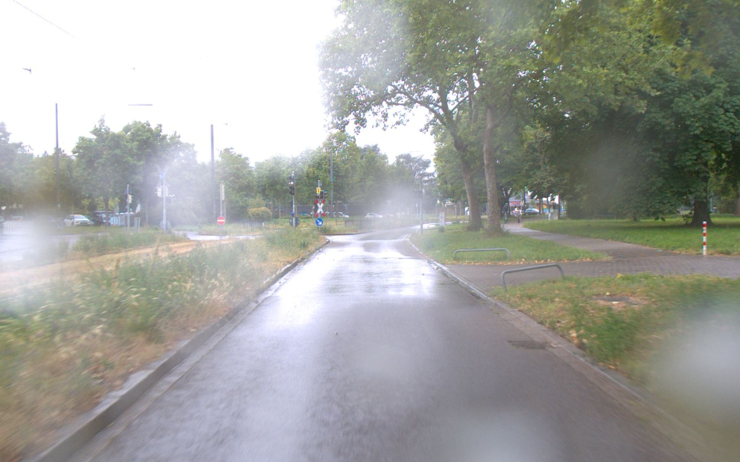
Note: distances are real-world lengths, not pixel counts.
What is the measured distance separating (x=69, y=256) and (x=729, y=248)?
22049 mm

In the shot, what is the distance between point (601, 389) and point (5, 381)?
487 centimetres

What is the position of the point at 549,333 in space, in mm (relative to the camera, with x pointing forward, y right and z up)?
(9194, 2338, -1270)

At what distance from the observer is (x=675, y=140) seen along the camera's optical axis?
1415 inches

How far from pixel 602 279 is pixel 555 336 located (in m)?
6.02

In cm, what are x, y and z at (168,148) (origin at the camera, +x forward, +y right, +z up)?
(7129, -2024, 791)

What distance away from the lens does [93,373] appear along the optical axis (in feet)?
18.1

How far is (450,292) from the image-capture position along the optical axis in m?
13.9

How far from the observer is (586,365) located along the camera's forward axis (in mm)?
7318

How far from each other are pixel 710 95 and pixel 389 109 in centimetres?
1683

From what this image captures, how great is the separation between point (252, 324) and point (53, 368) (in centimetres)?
447

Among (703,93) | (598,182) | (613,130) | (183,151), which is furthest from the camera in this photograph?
(183,151)

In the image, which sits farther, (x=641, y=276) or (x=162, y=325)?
(x=641, y=276)

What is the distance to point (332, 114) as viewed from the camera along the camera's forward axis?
37.5 metres

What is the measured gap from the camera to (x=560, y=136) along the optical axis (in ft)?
131

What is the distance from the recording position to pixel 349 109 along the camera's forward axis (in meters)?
40.3

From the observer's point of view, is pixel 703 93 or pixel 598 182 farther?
pixel 598 182

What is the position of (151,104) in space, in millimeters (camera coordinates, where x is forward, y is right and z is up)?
(47105, -14503, 7997)

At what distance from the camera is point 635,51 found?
79.1ft

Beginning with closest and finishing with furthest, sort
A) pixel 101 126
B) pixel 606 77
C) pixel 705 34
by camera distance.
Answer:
pixel 705 34 < pixel 606 77 < pixel 101 126

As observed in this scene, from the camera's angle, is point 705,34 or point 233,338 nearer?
point 233,338

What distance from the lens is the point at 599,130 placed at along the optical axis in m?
35.9

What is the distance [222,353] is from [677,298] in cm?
691
